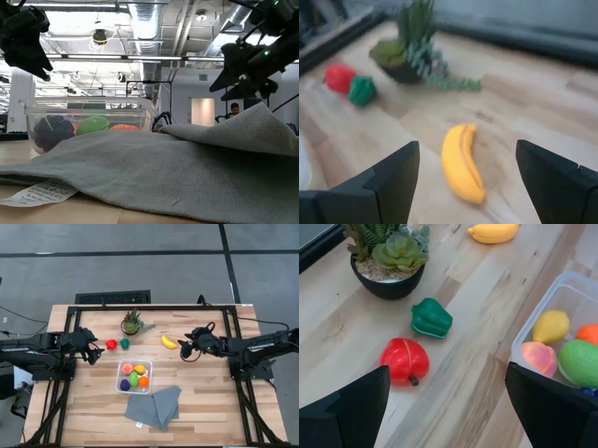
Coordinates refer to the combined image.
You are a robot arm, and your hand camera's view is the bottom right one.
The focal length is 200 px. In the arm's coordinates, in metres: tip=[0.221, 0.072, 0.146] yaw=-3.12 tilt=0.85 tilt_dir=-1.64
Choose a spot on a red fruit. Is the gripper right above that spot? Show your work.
Red fruit: pixel (405, 359)
Where the gripper would land: (424, 413)
Gap right in the picture ≈ -0.025 m
Gap up in the picture ≈ 0.051 m
Picture right, in the arm's axes = (cos(yaw), sin(yaw)) = (cos(-3.12), sin(-3.12)) = (-1.000, -0.022)
Picture up, in the arm's axes = (-sin(yaw), cos(yaw)) = (0.022, -1.000)
Move = gap right · picture right + gap up · picture up = -0.025 · (-1.000, -0.022) + 0.051 · (0.022, -1.000) = (0.026, -0.050) m
Target = tip + move = (0.221, 0.072) + (0.026, -0.050) = (0.247, 0.022) m
Distance to move = √(0.026² + (-0.050)²) = 0.056 m
Lined up (within 0.02 m)? 0.056 ≥ 0.02, so no
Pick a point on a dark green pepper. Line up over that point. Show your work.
Dark green pepper: pixel (431, 318)
Where the gripper would land: (424, 413)
Gap right in the picture ≈ 0.005 m
Gap up in the picture ≈ 0.111 m
Picture right, in the arm's axes = (cos(yaw), sin(yaw)) = (cos(-3.12), sin(-3.12)) = (-1.000, -0.022)
Picture up, in the arm's axes = (-sin(yaw), cos(yaw)) = (0.022, -1.000)
Move = gap right · picture right + gap up · picture up = 0.005 · (-1.000, -0.022) + 0.111 · (0.022, -1.000) = (-0.003, -0.111) m
Target = tip + move = (0.221, 0.072) + (-0.003, -0.111) = (0.218, -0.039) m
Distance to move = √((-0.003)² + (-0.111)²) = 0.111 m
Lined up to begin with (within 0.02 m)? 0.111 ≥ 0.02, so no
